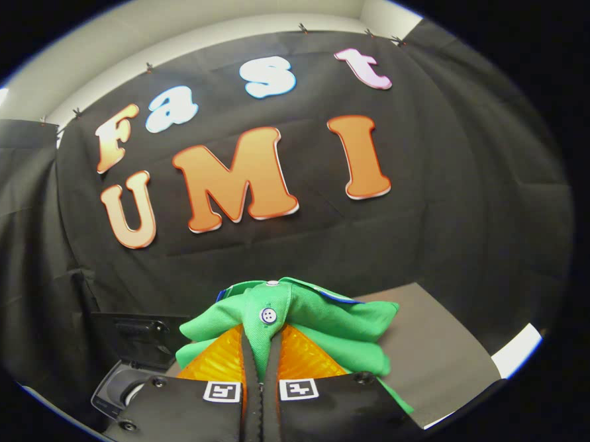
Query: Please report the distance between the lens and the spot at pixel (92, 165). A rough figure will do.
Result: roughly 0.77 metres
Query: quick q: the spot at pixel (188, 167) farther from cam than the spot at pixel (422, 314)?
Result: yes
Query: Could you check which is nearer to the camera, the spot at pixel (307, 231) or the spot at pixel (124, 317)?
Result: the spot at pixel (124, 317)
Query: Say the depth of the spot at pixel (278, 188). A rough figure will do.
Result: roughly 0.72 metres
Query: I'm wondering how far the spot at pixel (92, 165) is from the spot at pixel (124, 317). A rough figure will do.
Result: roughly 1.01 metres
